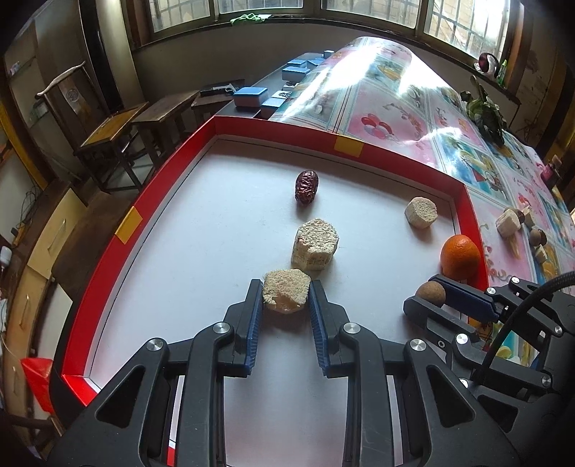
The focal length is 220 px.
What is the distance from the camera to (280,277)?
0.118 m

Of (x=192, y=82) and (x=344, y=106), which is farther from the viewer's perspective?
(x=192, y=82)

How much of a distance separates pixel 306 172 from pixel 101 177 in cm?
171.3

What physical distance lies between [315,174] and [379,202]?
0.196ft

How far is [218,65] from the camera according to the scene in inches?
41.71

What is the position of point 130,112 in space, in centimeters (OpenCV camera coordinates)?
(-92.7, -73.6, 94.1)

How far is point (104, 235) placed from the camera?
50.2 centimetres

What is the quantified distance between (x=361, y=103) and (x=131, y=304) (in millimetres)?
326

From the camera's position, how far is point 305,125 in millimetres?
221

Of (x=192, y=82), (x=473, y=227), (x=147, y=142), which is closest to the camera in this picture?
(x=473, y=227)

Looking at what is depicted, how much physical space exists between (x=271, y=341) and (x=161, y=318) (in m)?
0.072

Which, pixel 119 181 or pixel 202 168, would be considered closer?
pixel 202 168

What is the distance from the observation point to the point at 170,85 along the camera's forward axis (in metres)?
1.195

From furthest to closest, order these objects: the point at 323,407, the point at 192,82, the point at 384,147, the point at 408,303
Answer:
the point at 192,82
the point at 384,147
the point at 408,303
the point at 323,407

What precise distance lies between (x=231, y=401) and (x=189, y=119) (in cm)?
163.3

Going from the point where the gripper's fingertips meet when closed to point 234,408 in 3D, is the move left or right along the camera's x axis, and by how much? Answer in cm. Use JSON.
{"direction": "left", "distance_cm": 2.8}

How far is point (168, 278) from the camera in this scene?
132 mm

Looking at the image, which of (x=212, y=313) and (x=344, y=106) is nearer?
(x=212, y=313)

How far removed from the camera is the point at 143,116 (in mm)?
895

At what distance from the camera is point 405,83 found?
28.4cm

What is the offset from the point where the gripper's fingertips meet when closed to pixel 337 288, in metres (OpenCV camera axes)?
(0.033, -0.001, 0.002)

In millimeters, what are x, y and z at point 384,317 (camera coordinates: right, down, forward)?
(63, 52, 123)

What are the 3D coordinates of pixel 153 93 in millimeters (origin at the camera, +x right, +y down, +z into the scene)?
(-1025, -1104, 1247)

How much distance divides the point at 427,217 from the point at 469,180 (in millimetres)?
150

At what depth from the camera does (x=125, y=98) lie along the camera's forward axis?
1.032 metres

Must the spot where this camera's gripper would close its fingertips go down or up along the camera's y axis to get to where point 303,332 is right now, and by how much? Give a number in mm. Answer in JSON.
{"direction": "down", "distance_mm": 21}

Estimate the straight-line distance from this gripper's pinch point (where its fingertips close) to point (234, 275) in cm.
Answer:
3.3
